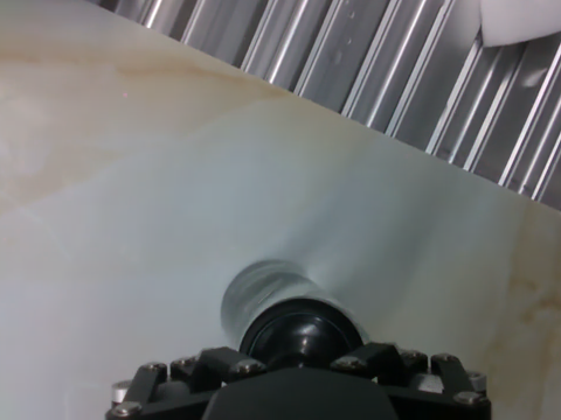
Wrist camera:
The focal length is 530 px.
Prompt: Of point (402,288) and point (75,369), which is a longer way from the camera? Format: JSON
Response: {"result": "point (402,288)"}

